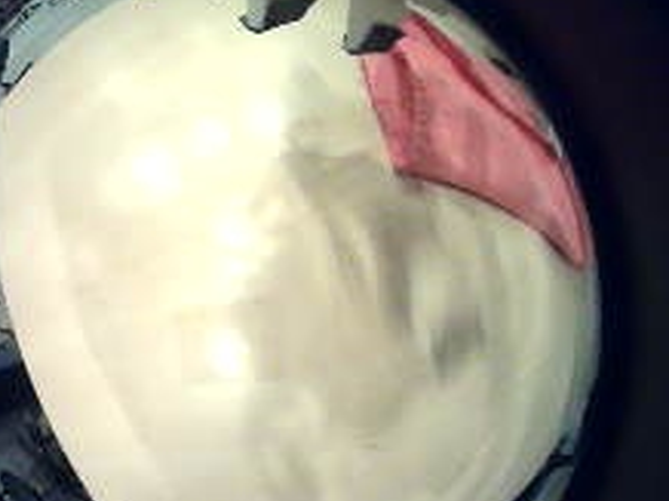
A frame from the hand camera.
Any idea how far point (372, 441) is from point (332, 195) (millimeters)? 143
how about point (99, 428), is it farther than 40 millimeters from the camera yes
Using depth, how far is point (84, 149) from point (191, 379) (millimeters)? 189
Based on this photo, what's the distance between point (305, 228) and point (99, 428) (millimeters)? 212
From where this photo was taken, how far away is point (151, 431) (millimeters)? 87
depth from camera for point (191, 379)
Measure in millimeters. 101
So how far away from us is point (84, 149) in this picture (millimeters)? 101
